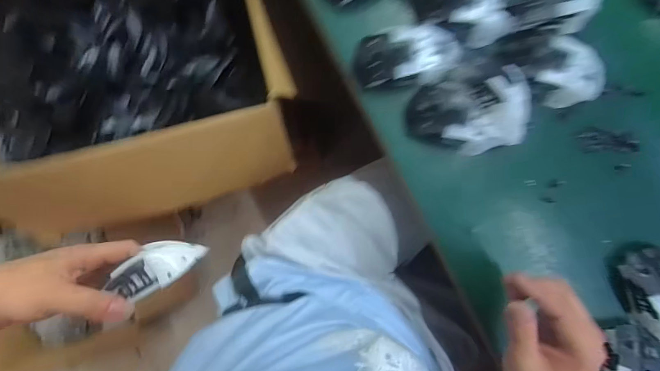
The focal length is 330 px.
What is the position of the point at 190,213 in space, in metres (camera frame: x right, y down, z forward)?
(-0.442, 0.089, 1.032)

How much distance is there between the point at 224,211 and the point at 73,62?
1.870ft

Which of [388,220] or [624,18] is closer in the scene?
[388,220]

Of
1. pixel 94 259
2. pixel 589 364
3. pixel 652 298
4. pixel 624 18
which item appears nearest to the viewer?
pixel 589 364

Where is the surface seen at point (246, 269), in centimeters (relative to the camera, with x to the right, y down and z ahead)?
(-11.5, 11.5, 44.6)

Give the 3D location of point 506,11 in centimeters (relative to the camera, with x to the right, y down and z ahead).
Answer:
(20.0, -19.7, 36.8)

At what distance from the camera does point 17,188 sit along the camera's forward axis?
511mm

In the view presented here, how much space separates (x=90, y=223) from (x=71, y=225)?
1.04 inches

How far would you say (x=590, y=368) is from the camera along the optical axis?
0.870 feet

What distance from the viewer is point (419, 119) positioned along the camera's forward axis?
379 millimetres

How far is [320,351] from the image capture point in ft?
0.99

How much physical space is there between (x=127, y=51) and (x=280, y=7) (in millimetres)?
322

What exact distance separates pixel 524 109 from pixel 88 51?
2.266ft

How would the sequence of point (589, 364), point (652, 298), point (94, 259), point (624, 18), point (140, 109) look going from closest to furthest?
point (589, 364) → point (94, 259) → point (652, 298) → point (624, 18) → point (140, 109)

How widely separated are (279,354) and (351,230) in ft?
0.62

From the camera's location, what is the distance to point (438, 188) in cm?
40.5

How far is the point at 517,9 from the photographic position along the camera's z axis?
1.205 feet

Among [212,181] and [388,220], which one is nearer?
[388,220]

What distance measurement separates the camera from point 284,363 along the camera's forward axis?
0.29 meters

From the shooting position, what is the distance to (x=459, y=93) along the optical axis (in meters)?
0.36

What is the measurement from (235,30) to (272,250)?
0.43 metres

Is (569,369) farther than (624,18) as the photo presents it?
No

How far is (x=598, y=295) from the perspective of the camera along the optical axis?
0.39m
